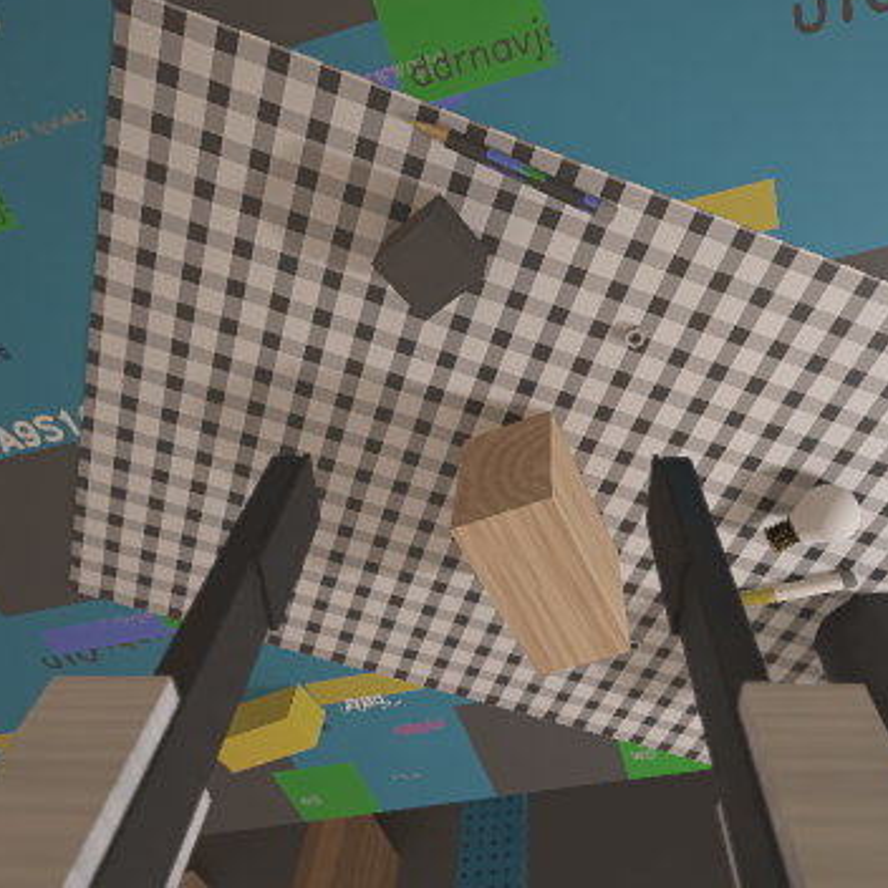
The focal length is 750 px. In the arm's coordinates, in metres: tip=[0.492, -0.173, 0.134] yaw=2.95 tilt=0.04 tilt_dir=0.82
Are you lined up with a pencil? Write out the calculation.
Pencil: at (520, 172)
Going straight down, the gripper lands at: (513, 216)
Offset right in the picture ≈ 0.004 m
Offset up in the picture ≈ 0.023 m
Picture right, in the arm's axes = (cos(yaw), sin(yaw)) = (cos(2.95), sin(2.95)) = (-0.982, 0.190)
Picture up, in the arm's axes = (-sin(yaw), cos(yaw)) = (-0.190, -0.982)
Move = offset right · picture right + offset up · picture up = 0.004 · (-0.982, 0.190) + 0.023 · (-0.190, -0.982) = (-0.008, -0.022) m
New position = tip + move = (0.492, -0.173) + (-0.008, -0.022) = (0.484, -0.195) m
Length of the move = √((-0.008)² + (-0.022)²) = 0.023 m
Lined up (within 0.02 m)? 0.023 ≥ 0.02, so no
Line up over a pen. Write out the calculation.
Pen: at (798, 589)
Going straight down, the gripper lands at: (513, 216)
Offset right in the picture ≈ 0.179 m
Offset up in the picture ≈ -0.235 m
Picture right, in the arm's axes = (cos(yaw), sin(yaw)) = (cos(2.95), sin(2.95)) = (-0.982, 0.190)
Picture up, in the arm's axes = (-sin(yaw), cos(yaw)) = (-0.190, -0.982)
Move = offset right · picture right + offset up · picture up = 0.179 · (-0.982, 0.190) + (-0.235) · (-0.190, -0.982) = (-0.131, 0.265) m
New position = tip + move = (0.492, -0.173) + (-0.131, 0.265) = (0.361, 0.092) m
Length of the move = √((-0.131)² + 0.265²) = 0.296 m
Lined up already (within 0.02 m)? 0.296 ≥ 0.02, so no
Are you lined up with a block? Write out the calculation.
Block: at (541, 546)
Going straight down, the gripper lands at: (513, 216)
Offset right in the picture ≈ 0.016 m
Offset up in the picture ≈ -0.141 m
Picture right, in the arm's axes = (cos(yaw), sin(yaw)) = (cos(2.95), sin(2.95)) = (-0.982, 0.190)
Picture up, in the arm's axes = (-sin(yaw), cos(yaw)) = (-0.190, -0.982)
Move = offset right · picture right + offset up · picture up = 0.016 · (-0.982, 0.190) + (-0.141) · (-0.190, -0.982) = (0.011, 0.142) m
New position = tip + move = (0.492, -0.173) + (0.011, 0.142) = (0.503, -0.031) m
Length of the move = √(0.011² + 0.142²) = 0.142 m
Lined up (within 0.02 m)? 0.142 ≥ 0.02, so no
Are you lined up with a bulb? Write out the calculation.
Bulb: at (816, 518)
Going straight down, the gripper lands at: (513, 216)
Offset right in the picture ≈ 0.170 m
Offset up in the picture ≈ -0.163 m
Picture right, in the arm's axes = (cos(yaw), sin(yaw)) = (cos(2.95), sin(2.95)) = (-0.982, 0.190)
Picture up, in the arm's axes = (-sin(yaw), cos(yaw)) = (-0.190, -0.982)
Move = offset right · picture right + offset up · picture up = 0.170 · (-0.982, 0.190) + (-0.163) · (-0.190, -0.982) = (-0.136, 0.192) m
New position = tip + move = (0.492, -0.173) + (-0.136, 0.192) = (0.356, 0.019) m
Length of the move = √((-0.136)² + 0.192²) = 0.235 m
Lined up (within 0.02 m)? 0.235 ≥ 0.02, so no
